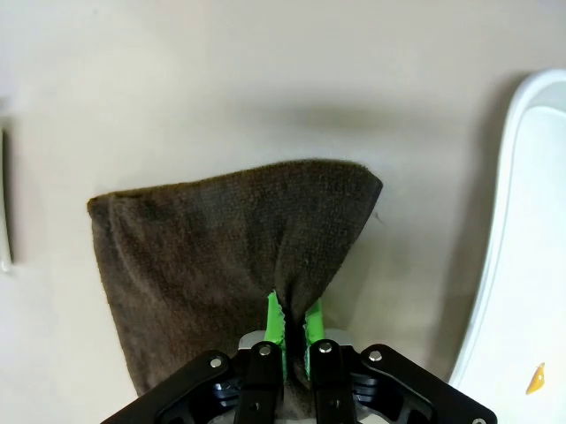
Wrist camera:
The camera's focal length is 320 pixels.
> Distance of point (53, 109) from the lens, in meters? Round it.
0.16
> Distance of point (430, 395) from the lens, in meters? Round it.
0.07
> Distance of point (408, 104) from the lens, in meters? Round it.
0.14
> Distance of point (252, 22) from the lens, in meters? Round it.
0.14
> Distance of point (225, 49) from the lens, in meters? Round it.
0.14
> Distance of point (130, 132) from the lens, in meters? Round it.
0.16
